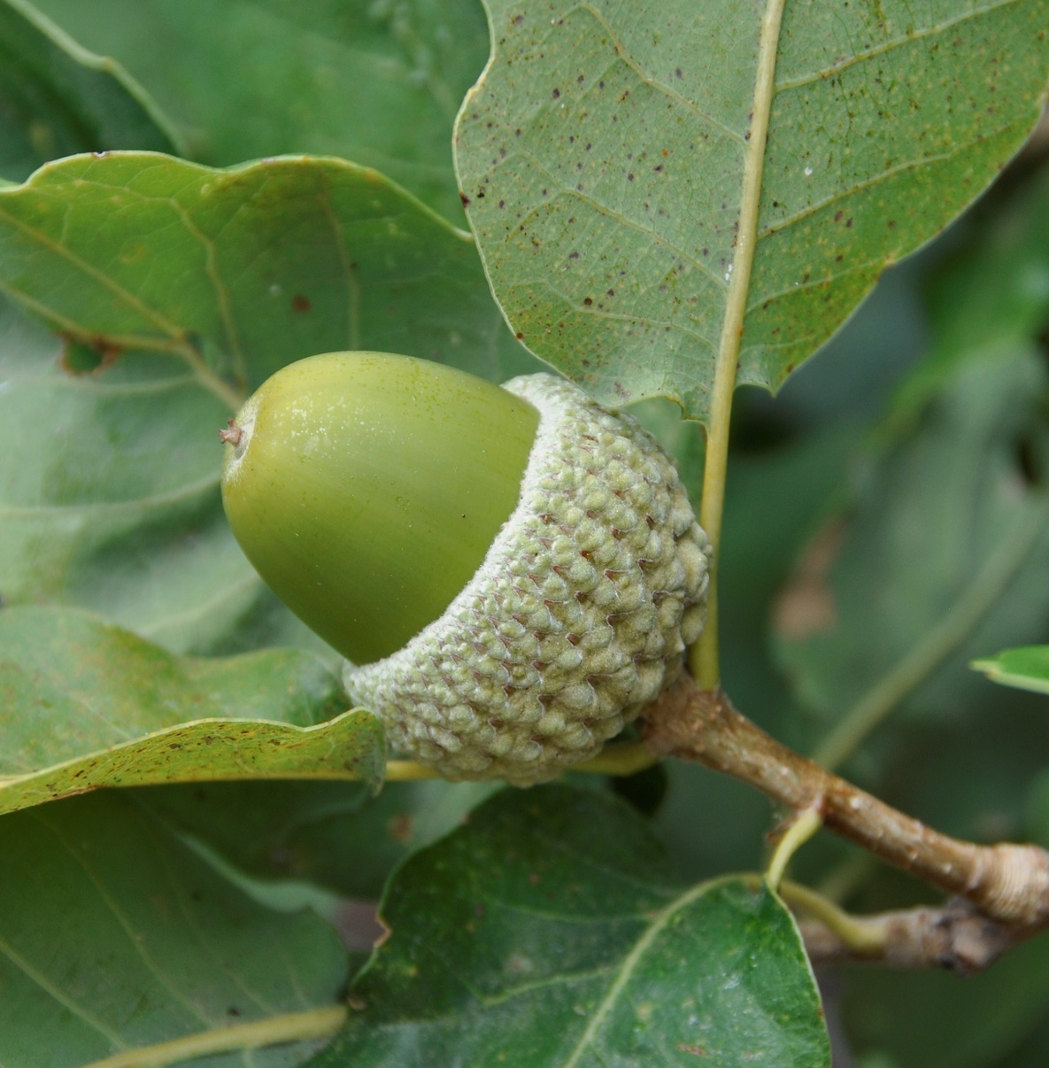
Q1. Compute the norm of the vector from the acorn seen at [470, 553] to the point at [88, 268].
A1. Looks like 30mm.

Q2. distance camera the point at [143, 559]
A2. That's 110mm.

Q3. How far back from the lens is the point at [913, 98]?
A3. The depth is 96mm.

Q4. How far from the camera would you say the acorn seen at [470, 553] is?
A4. Around 93mm.

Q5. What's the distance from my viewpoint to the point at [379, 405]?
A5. Close to 92mm.

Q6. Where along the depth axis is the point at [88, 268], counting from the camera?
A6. That's 102mm.

